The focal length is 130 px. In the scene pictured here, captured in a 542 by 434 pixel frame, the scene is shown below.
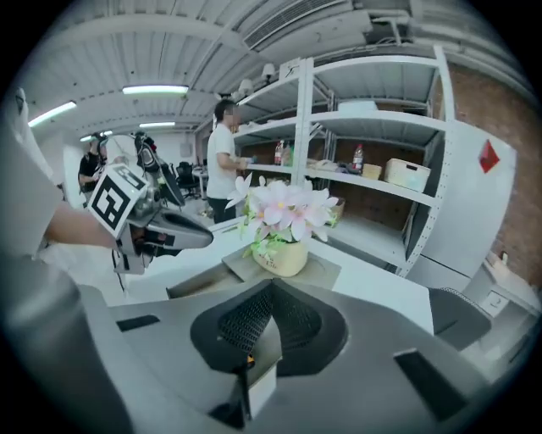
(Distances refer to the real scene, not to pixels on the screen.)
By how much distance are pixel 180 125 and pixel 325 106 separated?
5.21m

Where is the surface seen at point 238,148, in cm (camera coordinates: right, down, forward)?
(-72.4, -145.7, 252.4)

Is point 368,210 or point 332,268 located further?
point 368,210

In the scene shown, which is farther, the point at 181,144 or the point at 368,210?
the point at 181,144

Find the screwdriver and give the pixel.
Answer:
[250, 358]

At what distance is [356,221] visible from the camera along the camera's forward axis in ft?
3.67

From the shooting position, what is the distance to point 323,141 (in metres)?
1.32

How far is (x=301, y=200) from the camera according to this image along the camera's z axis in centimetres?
18.7

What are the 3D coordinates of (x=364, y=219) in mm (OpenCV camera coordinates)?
(967, 37, 1171)

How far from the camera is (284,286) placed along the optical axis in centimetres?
9.7

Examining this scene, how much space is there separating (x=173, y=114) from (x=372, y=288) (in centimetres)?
551.9

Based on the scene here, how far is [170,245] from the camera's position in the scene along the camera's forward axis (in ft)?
0.52

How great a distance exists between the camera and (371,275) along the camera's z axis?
1.015ft

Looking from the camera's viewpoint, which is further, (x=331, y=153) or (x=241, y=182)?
(x=331, y=153)

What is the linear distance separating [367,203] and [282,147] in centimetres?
105.9

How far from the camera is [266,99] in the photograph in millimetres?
1221

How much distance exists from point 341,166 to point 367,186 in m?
0.27

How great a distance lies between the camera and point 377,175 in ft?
2.13
